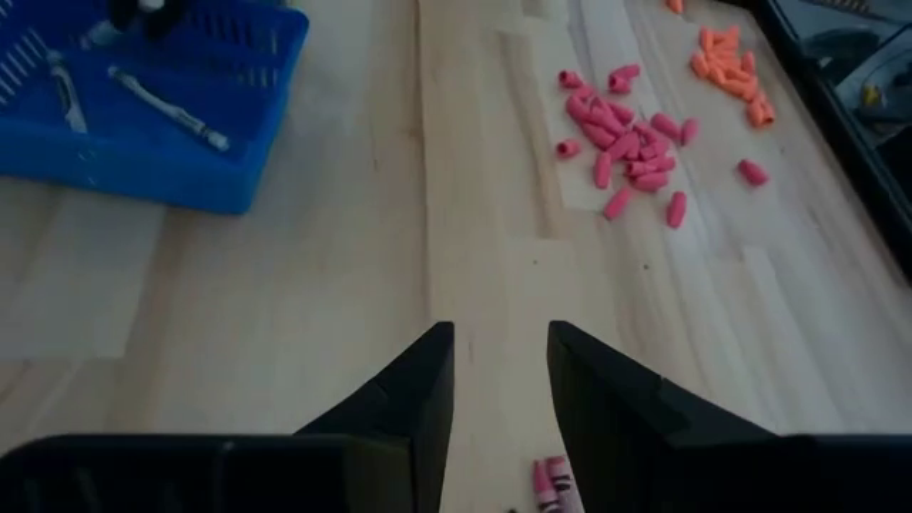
jaw tip to the blue tray near (217,70) distance	10.2 in
